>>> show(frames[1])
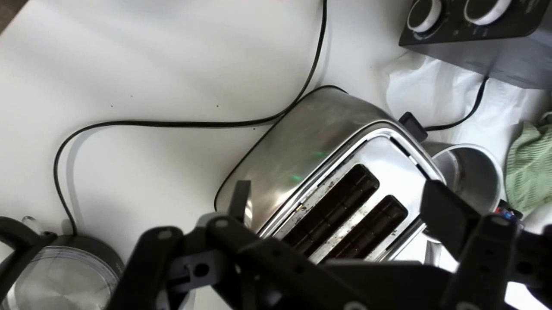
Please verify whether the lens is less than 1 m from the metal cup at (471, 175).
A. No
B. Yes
B
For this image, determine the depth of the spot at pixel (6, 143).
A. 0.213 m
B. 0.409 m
B
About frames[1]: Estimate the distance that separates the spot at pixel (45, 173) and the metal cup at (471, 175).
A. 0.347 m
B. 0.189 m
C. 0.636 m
C
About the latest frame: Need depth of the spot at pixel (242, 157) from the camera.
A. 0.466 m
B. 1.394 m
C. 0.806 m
A
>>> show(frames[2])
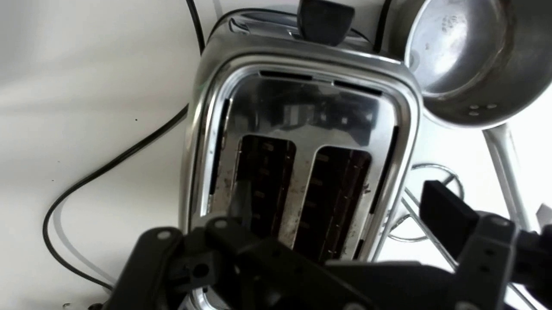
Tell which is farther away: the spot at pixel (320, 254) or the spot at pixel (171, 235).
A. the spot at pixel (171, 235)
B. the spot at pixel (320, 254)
B
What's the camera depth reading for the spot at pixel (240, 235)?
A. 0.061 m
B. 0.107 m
B
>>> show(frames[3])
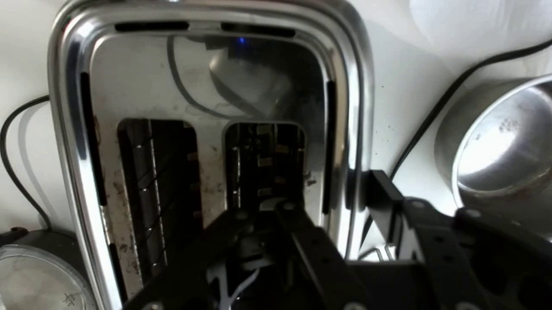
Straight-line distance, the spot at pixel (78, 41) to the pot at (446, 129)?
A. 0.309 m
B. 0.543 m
A
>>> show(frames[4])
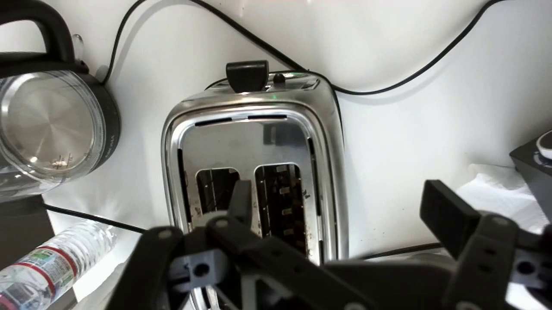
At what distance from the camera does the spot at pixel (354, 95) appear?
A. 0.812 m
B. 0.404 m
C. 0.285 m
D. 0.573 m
B
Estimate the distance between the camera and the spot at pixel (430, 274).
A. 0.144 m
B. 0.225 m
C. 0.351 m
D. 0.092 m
D
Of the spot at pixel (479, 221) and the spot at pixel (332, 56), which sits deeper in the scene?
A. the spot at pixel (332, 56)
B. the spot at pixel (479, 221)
A
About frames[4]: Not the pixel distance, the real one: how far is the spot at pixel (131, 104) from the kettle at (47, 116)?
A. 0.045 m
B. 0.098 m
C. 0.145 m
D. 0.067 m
B
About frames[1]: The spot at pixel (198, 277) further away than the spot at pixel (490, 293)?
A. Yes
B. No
A
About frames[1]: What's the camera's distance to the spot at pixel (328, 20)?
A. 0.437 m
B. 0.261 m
A
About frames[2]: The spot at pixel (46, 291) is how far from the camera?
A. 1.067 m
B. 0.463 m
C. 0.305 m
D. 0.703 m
B
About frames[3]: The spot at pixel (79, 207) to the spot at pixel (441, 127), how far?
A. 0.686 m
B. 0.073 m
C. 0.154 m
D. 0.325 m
D
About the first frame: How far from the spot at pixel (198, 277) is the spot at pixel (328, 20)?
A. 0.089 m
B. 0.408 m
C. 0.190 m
B
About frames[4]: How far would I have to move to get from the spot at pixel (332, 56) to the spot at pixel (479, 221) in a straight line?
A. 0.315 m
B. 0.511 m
A
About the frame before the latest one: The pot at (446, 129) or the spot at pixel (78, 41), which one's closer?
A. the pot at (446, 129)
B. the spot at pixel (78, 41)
B
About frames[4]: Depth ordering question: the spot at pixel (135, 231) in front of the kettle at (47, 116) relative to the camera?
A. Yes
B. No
B
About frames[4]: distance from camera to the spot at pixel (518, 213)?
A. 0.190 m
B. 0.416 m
B
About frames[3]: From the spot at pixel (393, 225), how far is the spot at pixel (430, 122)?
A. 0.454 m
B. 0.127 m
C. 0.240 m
C
